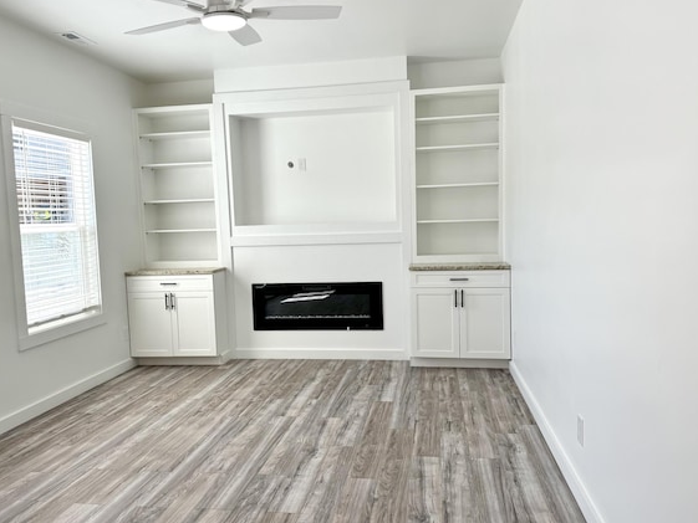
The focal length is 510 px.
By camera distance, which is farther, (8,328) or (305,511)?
(8,328)

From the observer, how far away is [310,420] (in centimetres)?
335

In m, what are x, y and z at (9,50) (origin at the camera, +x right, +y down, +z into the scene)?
(-2.33, -1.45, 3.49)

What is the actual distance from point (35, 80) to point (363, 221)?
112 inches

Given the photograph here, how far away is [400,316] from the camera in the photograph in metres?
4.77

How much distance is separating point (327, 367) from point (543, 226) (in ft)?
7.91

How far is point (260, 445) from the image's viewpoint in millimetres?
2989

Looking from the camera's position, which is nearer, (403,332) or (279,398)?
(279,398)

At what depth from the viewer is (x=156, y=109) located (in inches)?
194

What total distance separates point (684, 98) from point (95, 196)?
428 centimetres

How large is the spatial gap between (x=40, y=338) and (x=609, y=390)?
143 inches

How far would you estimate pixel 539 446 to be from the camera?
2843mm

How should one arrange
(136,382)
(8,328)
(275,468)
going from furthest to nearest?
1. (136,382)
2. (8,328)
3. (275,468)

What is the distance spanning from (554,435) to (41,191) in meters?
3.82

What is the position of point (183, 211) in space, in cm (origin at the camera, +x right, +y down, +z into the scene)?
(-171, -51, 525)

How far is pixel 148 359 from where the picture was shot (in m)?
4.87

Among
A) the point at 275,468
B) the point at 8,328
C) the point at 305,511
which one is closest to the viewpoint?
the point at 305,511

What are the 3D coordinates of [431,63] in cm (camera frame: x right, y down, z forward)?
(77, -187, 481)

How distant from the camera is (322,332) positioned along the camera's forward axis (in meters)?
4.91

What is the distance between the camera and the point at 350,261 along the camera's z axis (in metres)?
4.82

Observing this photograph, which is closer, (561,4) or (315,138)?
(561,4)

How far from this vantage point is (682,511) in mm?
1301

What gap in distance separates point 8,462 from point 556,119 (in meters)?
3.55
